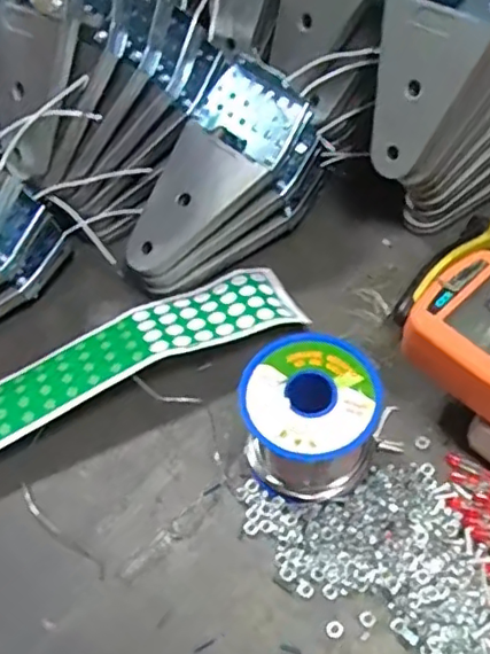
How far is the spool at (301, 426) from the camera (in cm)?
33.6
